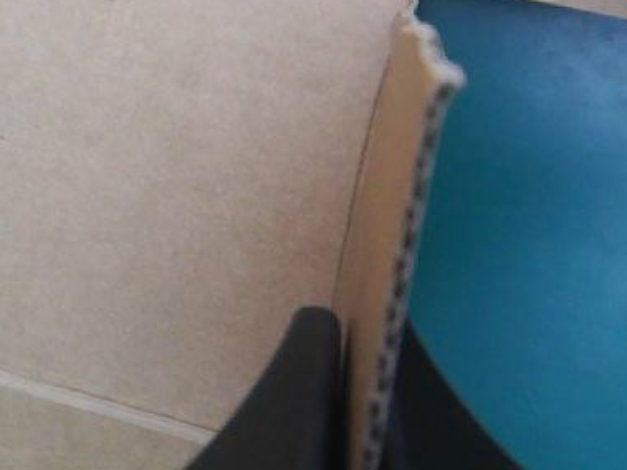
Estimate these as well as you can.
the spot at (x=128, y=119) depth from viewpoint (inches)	6.9
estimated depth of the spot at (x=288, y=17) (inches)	6.4
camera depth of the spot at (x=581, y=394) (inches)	7.0
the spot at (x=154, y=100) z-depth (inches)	6.8
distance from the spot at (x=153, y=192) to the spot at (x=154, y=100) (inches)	0.8
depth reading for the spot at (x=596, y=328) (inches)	6.8
